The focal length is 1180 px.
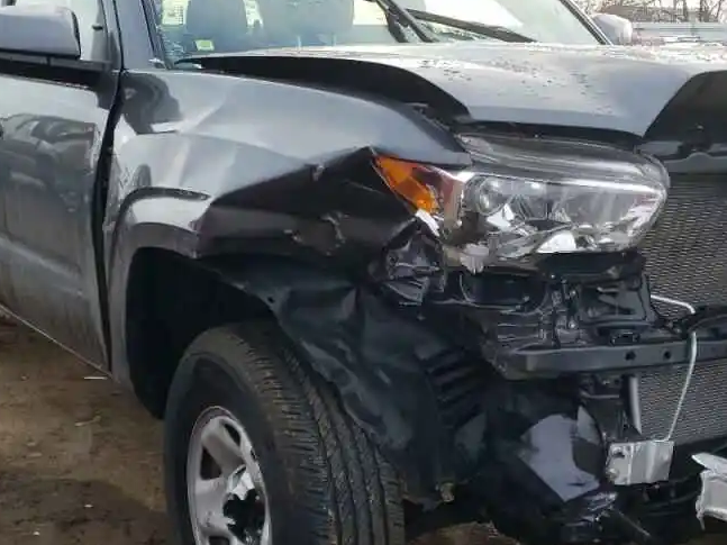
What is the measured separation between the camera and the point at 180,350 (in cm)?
345

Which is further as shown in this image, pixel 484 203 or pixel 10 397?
pixel 10 397

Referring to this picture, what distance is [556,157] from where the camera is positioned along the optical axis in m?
2.26

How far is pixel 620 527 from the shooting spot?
243 cm

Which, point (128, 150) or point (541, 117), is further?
point (128, 150)

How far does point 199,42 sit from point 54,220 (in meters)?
0.74

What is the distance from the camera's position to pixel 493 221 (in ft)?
7.27

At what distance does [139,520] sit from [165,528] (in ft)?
0.43

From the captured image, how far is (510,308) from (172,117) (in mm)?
1170

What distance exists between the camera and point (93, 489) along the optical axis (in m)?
4.36

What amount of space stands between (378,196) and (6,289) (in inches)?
93.6

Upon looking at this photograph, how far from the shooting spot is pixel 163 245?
9.63ft

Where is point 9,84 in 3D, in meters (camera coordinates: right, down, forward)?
(-1.19, -0.63, 4.17)

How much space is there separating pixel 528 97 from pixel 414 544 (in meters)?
1.95

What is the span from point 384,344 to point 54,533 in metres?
1.91

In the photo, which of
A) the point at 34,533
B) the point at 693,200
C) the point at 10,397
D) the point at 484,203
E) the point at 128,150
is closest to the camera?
the point at 484,203

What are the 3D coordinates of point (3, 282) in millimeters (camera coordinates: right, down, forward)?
(-1274, 42, 4338)

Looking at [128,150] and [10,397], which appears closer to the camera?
[128,150]

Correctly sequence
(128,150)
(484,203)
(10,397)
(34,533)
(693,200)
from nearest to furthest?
(484,203)
(693,200)
(128,150)
(34,533)
(10,397)

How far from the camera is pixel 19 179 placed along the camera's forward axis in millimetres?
4010

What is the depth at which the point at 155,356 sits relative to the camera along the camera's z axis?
3.41m

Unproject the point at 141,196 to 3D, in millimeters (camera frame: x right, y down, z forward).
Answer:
(-563, -191, 3092)

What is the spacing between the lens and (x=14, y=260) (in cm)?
419
